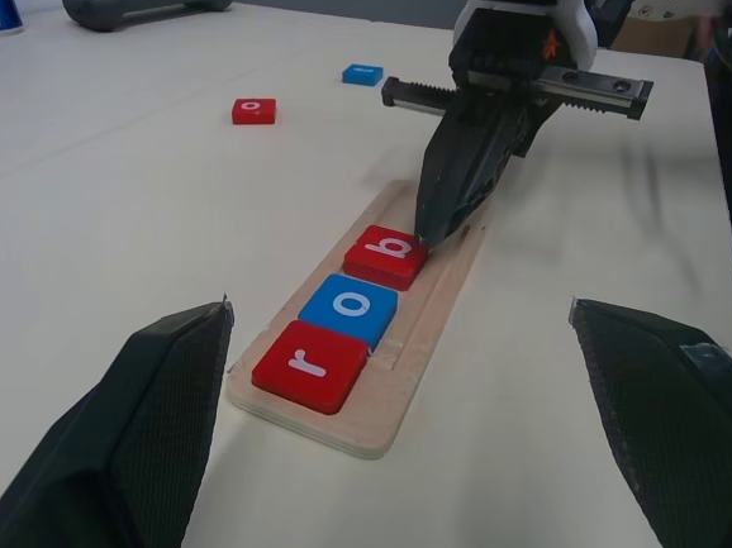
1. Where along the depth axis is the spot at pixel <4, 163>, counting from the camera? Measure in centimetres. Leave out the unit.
30.1
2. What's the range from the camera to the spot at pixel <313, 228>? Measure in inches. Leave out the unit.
10.0
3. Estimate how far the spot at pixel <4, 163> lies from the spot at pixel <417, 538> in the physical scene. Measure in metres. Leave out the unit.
0.317
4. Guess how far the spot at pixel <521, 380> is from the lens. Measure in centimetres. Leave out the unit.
18.1
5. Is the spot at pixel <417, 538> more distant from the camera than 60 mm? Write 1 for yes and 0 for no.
1
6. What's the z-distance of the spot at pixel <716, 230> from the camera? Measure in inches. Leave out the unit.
10.5
